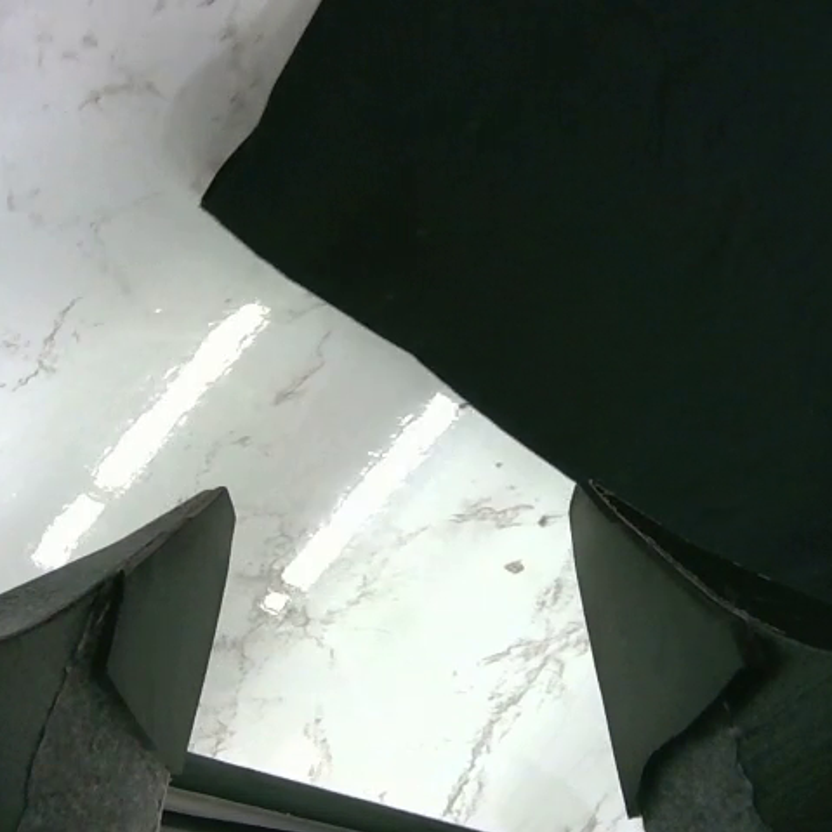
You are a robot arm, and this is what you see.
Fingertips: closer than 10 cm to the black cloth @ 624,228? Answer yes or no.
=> No.
